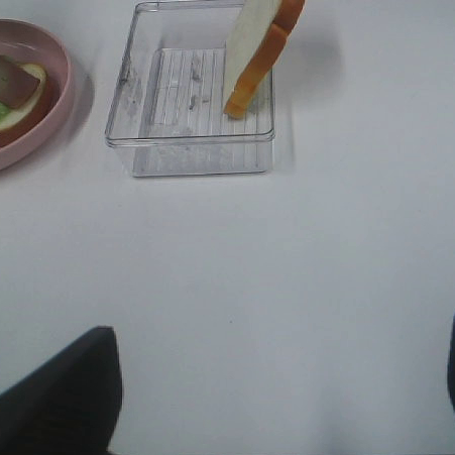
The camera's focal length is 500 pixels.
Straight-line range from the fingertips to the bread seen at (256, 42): 13.5 in.
